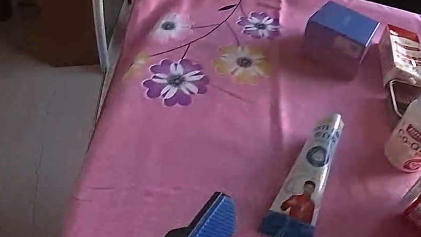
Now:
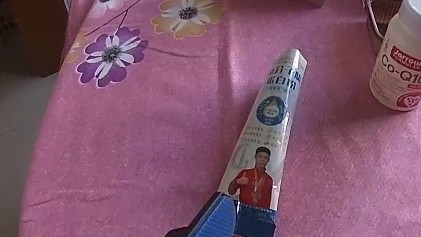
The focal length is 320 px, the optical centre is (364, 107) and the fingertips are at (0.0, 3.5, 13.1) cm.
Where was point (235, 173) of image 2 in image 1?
[287, 196]
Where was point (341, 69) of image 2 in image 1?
[364, 133]
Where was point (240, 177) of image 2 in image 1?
[291, 199]
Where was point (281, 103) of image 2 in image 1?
[325, 152]
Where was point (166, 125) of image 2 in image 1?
[226, 150]
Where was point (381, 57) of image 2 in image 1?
[398, 131]
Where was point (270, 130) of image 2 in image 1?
[316, 170]
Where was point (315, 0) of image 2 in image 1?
[350, 74]
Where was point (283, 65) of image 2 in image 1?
[328, 124]
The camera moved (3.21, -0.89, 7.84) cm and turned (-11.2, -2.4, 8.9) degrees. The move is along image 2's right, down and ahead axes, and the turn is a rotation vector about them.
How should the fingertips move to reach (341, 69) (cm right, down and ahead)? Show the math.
Match in image 1: (364, 133)
Lens distortion: small
Without the rotation = (364, 133) rotated by (11.2, 2.4, -8.9) degrees = (377, 69)
Disparity in x = 377 - 341 = 36 px
Pixels from centre = 377 - 364 = 13 px
Depth = (focal length * move right - pixels from centre * move ahead) / disparity = (320 * 3.21 - 13 * 7.84) / 36 = (1027.2 - 101.92) / 36 = 925.28 / 36 = 25.7 cm
Right of the camera = (x - centre x) * depth / focal length = (341 - 364) * 25.7 / 320 = -1.8 cm
Down from the camera = (y - centre y) * depth / focal length = (69 - 107) * 25.7 / 320 = -3.1 cm
From the fingertips = (right, down, depth) - fingertips = (-1.8, -3.1, 25.7) - (0.0, 3.5, 13.1) = (-1.8, -6.6, 12.6) cm
Is that point where the fingertips would close? no
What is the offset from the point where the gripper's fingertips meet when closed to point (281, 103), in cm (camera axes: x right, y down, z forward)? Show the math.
Match in image 1: (325, 152)
Lens distortion: small
Without the rotation = (325, 152) rotated by (11.2, 2.4, -8.9) degrees = (341, 94)
Disparity in x = 341 - 281 = 60 px
Pixels from centre = 341 - 364 = -23 px
Depth = (focal length * move right - pixels from centre * move ahead) / disparity = (320 * 3.21 - (-23) * 7.84) / 60 = (1027.2 - (-180.32)) / 60 = 1207.52 / 60 = 20.1 cm
Right of the camera ~ -5.4 cm
Down from the camera ~ -0.3 cm
From the fingertips = (right, down, depth) - fingertips = (-5.4, -0.3, 20.1) - (0.0, 3.5, 13.1) = (-5.4, -3.8, 7.0) cm
Is that point where the fingertips would close? no
